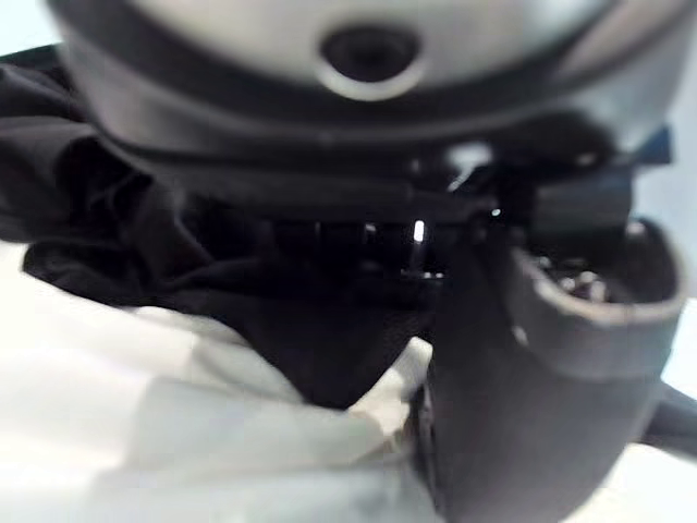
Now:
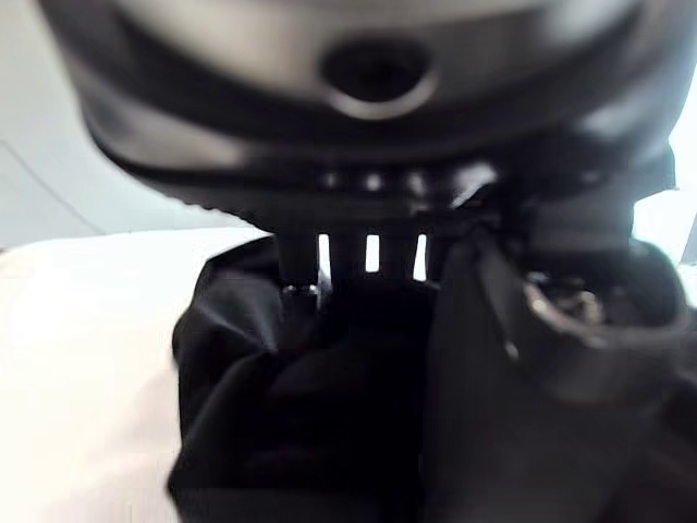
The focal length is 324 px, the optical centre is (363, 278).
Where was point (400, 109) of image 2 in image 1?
moved
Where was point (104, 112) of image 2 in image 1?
moved
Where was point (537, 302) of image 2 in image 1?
moved
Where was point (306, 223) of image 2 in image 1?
on the gripper
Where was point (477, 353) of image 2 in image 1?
on the gripper
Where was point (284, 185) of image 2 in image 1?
on the gripper
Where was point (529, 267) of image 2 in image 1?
on the gripper
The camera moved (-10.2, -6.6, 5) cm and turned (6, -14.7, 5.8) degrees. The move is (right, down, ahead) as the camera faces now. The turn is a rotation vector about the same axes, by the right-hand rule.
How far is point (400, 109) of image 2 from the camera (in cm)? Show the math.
Match in image 1: it moved, so can't triangulate
Estimated depth ~ 4.1 cm
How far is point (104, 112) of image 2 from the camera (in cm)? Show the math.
Match in image 1: it moved, so can't triangulate
Estimated depth ~ 4.3 cm
